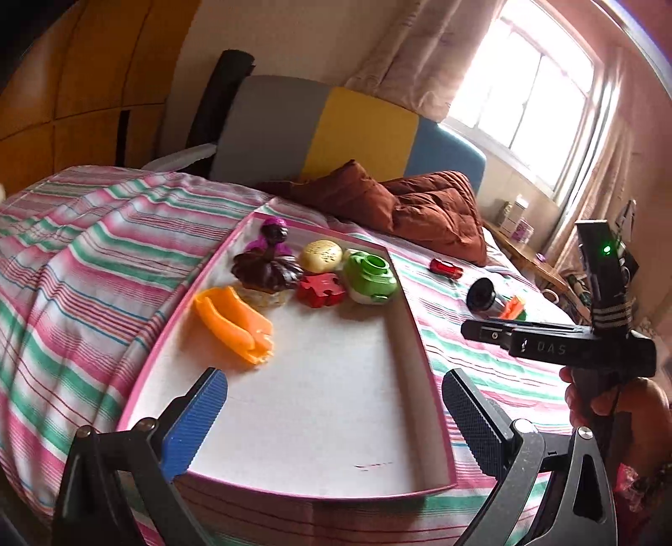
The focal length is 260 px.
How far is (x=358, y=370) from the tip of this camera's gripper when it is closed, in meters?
0.078

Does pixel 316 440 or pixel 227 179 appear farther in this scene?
pixel 227 179

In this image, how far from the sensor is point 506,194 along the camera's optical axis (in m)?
1.224

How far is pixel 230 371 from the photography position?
0.538ft

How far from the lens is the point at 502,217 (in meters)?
1.196

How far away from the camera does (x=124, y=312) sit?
0.553ft

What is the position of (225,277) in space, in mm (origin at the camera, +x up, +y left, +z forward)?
(16, 106, 238)

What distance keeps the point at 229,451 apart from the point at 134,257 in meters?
0.233

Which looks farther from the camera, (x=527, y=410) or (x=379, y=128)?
(x=379, y=128)

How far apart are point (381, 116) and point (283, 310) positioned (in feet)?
3.132

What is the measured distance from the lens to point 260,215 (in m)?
0.314

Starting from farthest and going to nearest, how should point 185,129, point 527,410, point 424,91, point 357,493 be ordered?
point 185,129, point 424,91, point 527,410, point 357,493

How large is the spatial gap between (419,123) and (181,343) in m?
1.106

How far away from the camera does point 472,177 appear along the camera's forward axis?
933 mm

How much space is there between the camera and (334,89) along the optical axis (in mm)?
778

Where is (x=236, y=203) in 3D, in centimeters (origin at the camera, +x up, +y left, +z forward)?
(14.9, 16.1, 39.0)

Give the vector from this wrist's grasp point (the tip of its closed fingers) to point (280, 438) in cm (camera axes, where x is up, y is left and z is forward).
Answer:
(-5.4, 3.2, 0.7)

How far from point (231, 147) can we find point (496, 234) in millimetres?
1241

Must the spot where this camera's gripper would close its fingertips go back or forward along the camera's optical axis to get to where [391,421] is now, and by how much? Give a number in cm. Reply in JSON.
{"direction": "forward", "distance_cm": 3.9}

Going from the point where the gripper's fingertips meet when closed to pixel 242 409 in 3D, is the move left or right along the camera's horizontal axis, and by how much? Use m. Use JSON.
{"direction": "left", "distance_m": 0.058}

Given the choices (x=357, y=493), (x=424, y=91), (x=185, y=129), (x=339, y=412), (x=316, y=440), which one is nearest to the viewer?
(x=357, y=493)

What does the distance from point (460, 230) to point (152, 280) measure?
0.606m

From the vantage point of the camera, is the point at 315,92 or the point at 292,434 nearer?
the point at 292,434

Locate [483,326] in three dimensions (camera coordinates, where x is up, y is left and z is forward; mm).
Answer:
(-27, -124, 187)

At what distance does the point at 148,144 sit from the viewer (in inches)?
34.94

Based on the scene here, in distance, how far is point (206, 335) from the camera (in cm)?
17.9

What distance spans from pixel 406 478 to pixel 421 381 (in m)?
0.079
